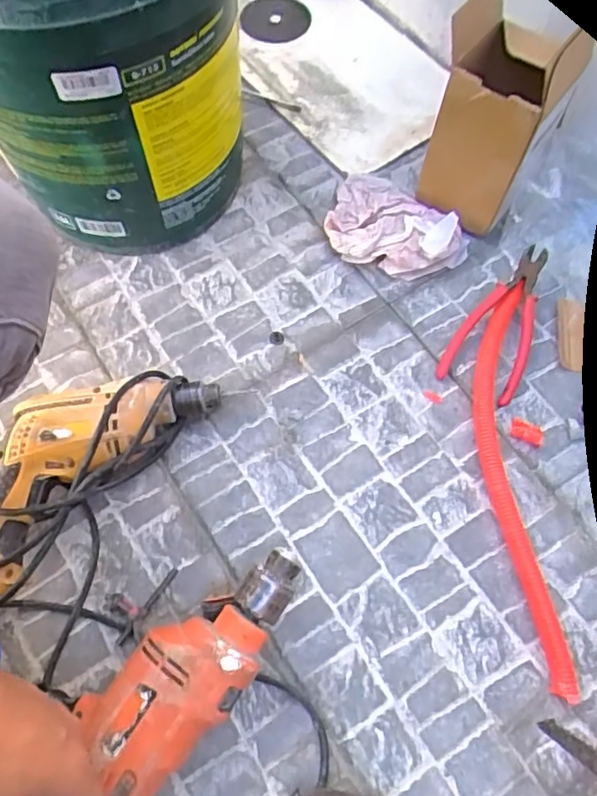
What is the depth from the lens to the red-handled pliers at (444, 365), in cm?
65.9
